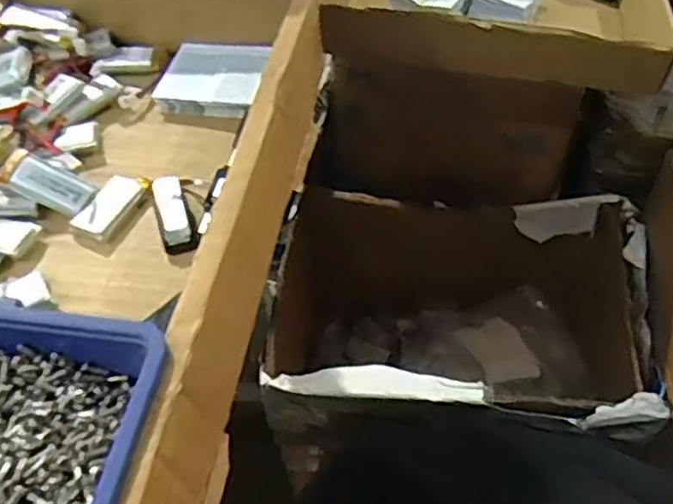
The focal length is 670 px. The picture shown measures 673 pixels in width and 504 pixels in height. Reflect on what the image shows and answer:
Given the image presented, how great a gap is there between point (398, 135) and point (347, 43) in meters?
0.217

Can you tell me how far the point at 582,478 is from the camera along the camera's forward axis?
1.542 feet

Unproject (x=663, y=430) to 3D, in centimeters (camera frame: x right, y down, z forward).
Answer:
(34.8, 19.1, 68.7)

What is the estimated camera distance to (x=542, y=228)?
853 mm

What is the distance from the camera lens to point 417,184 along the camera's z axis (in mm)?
916

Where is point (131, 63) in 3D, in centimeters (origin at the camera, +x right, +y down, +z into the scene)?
(-12.3, -11.4, 41.5)

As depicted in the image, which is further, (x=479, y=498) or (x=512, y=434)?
(x=512, y=434)

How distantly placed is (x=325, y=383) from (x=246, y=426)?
0.341 metres

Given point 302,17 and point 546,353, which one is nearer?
point 302,17

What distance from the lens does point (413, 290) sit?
1.015m

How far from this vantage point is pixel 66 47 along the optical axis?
0.403 m

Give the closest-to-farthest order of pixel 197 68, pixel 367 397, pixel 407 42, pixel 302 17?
pixel 302 17, pixel 197 68, pixel 407 42, pixel 367 397

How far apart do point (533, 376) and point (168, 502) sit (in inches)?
28.36

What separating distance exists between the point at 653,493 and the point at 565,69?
1.264 feet

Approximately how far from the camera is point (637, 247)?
0.777 metres

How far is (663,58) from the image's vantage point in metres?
0.592

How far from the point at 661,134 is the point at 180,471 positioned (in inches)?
25.98

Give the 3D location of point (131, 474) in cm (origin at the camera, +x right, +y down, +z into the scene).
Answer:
(-6.5, 7.2, 22.7)

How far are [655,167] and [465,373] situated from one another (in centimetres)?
38.0

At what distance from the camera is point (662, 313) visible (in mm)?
773

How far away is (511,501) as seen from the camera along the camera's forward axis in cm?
47.8

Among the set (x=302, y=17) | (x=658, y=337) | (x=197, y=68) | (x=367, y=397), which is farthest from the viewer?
(x=658, y=337)

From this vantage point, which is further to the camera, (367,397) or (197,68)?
(367,397)
